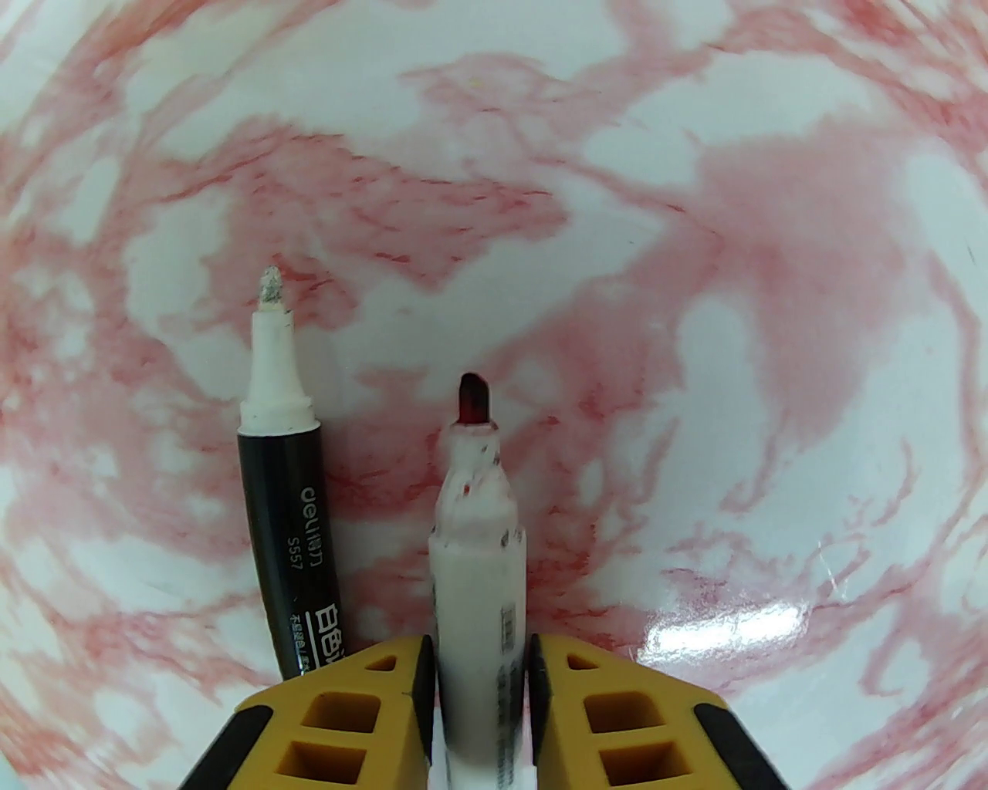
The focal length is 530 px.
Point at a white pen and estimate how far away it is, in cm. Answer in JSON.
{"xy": [478, 572], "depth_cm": 7.3}
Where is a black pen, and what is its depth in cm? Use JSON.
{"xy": [286, 501], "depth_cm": 7.9}
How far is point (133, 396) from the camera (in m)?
0.09
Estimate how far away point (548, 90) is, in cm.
7.8
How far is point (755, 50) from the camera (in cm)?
7.3
